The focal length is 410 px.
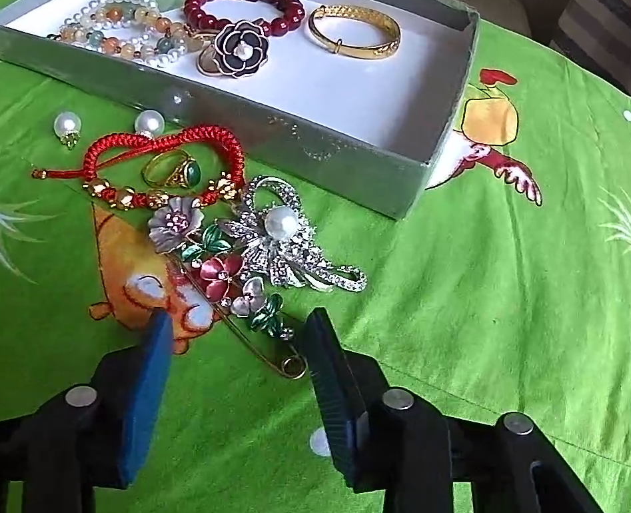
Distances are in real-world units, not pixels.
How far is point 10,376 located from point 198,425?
68 millimetres

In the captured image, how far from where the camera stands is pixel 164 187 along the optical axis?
15.7 centimetres

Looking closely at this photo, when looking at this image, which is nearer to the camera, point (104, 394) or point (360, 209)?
point (104, 394)

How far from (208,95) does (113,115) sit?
6.4 centimetres

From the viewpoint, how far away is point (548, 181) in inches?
7.50

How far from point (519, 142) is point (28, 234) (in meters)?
0.246

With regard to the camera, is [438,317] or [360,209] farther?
[360,209]

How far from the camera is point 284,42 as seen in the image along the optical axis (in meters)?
0.222

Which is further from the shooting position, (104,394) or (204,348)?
(204,348)

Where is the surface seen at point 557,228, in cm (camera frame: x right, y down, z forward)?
(11.8, -1.0, 17.3)

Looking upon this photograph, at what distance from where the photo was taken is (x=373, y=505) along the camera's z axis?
10.7 cm

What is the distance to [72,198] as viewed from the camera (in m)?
0.149

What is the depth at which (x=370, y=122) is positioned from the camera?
0.628ft

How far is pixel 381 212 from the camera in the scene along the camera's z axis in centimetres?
16.2

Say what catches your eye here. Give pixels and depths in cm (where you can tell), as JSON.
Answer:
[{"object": "grey tray", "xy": [368, 170], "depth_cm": 14.6}, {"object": "enamel flower brooch", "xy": [234, 275], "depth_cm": 13.5}, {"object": "red cord bracelet", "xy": [161, 153]}, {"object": "green bedspread", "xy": [534, 311], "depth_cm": 14.8}, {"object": "gold bangle", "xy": [354, 33]}, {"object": "black flower brooch", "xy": [240, 48], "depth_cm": 18.4}]

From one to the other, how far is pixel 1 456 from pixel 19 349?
0.069 metres

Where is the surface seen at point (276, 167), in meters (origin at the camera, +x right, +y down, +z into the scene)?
(-0.016, -0.037, 0.167)

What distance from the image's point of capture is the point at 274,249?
14.0cm
